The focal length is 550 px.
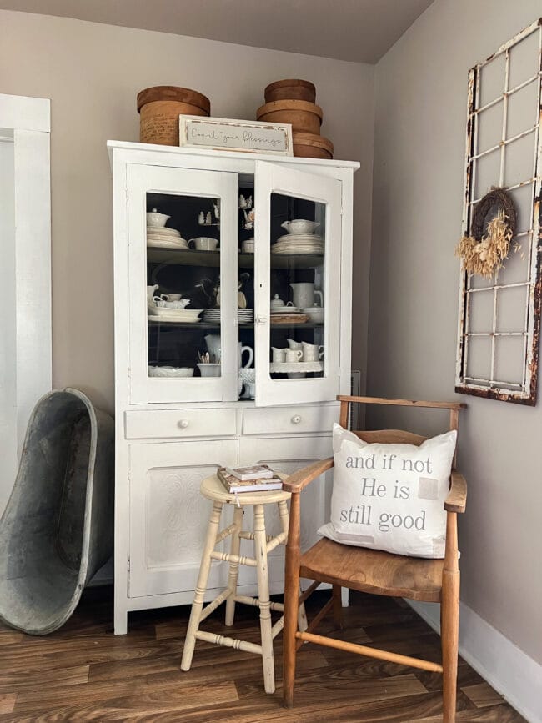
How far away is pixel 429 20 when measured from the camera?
2260 mm

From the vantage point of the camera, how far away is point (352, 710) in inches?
67.0

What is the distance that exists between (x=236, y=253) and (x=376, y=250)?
859 mm

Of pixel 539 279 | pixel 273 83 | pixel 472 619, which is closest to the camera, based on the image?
pixel 539 279

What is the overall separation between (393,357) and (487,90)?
114 centimetres

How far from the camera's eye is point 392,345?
256 cm

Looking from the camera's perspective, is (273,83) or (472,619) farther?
(273,83)

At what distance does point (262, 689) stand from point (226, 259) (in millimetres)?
1525

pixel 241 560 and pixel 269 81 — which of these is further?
pixel 269 81

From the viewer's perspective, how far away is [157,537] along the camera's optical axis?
7.02 feet

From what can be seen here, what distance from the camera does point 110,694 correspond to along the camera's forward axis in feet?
5.77

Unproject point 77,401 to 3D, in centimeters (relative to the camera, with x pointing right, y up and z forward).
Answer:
(-85, -18, 242)

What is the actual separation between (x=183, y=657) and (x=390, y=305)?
1687mm

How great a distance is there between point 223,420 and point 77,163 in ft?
4.33

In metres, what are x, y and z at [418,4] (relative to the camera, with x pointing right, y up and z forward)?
(0.60, 1.45, 2.24)

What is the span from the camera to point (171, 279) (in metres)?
2.13

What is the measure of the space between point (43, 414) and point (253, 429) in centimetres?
90

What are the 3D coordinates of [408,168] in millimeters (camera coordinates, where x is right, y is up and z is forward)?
(606, 851, 2436)

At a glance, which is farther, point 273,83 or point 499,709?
point 273,83

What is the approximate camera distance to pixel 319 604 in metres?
2.37

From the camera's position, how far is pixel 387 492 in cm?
181

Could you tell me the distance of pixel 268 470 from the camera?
198cm

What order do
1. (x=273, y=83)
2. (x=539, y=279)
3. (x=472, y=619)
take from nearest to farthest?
(x=539, y=279) < (x=472, y=619) < (x=273, y=83)
